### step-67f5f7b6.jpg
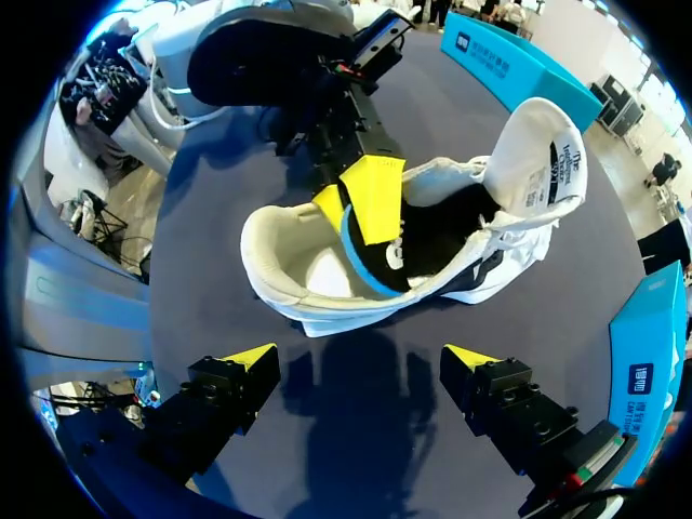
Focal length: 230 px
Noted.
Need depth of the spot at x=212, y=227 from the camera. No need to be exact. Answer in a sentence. The distance from the camera to the spot at x=212, y=227 is 0.23m.
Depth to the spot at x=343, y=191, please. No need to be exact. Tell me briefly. The spot at x=343, y=191 is at a depth of 0.11m.
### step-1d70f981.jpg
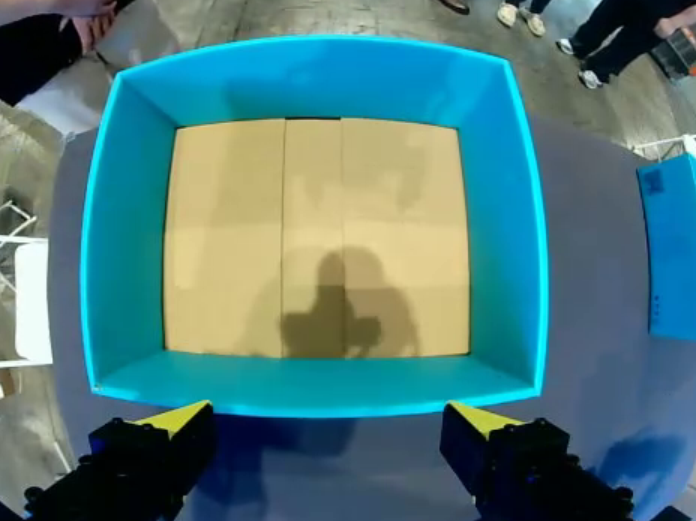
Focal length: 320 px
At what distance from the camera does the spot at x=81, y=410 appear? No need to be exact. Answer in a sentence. The z-distance from the camera to the spot at x=81, y=410 is 0.30m.
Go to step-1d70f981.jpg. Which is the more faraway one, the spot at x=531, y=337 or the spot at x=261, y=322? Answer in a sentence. Looking at the spot at x=531, y=337 and the spot at x=261, y=322, the one further back is the spot at x=261, y=322.
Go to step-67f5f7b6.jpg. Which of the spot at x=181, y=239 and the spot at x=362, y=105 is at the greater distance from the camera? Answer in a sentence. In terms of distance to the camera, between the spot at x=181, y=239 and the spot at x=362, y=105 the larger belongs to the spot at x=181, y=239.
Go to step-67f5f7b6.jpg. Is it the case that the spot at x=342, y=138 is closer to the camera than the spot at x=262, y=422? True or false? true
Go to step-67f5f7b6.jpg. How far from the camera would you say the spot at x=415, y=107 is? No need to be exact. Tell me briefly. The spot at x=415, y=107 is at a depth of 0.29m.
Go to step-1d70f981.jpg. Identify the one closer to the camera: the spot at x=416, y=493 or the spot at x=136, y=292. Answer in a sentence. Of the spot at x=136, y=292 and the spot at x=416, y=493, the one nearer the lens is the spot at x=136, y=292.
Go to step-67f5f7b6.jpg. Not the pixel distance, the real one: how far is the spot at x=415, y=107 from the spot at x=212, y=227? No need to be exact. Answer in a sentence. The 3D distance between the spot at x=415, y=107 and the spot at x=212, y=227 comes to 0.34m.
